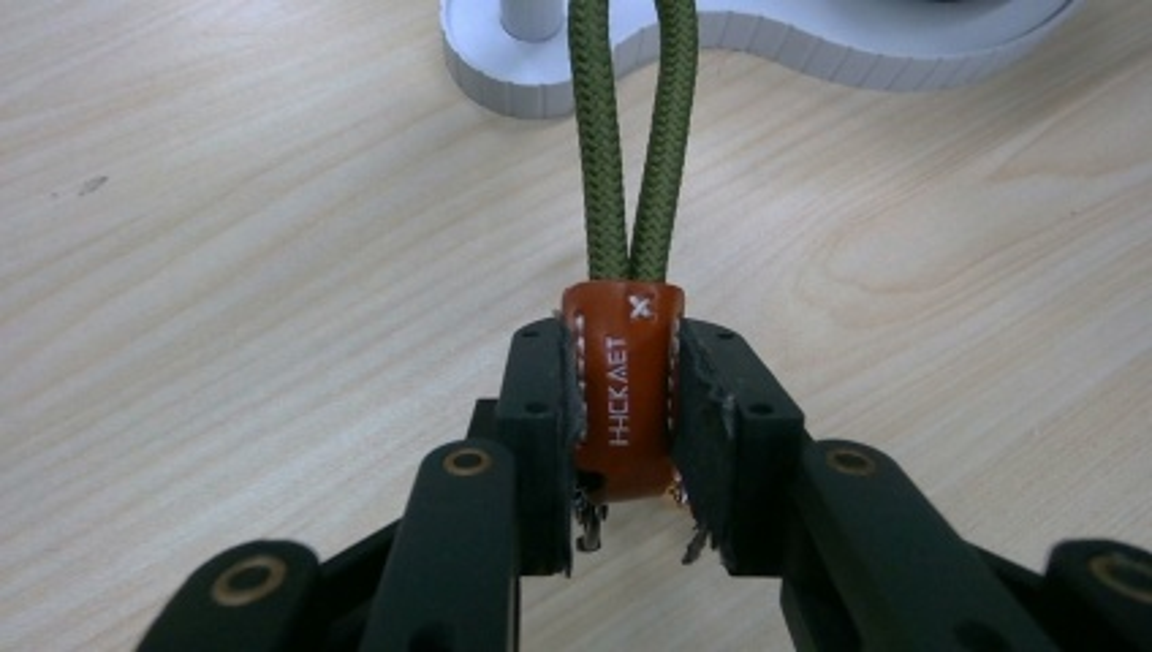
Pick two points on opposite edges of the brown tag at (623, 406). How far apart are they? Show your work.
Physical size: about 3.4 cm
Edges: (623, 281), (623, 498)
Size in the image = 498 - 281 = 217 px
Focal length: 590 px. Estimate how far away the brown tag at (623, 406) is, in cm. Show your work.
Distance = focal length * physical size / size in the image = 590 * 3.4 / 217 = 9.2 cm
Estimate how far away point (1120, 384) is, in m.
0.179
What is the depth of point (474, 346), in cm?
16.8
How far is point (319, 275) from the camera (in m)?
0.171
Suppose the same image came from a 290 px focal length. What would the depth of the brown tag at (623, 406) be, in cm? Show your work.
Distance = focal length * physical size / size in the image = 290 * 3.4 / 217 = 4.5 cm
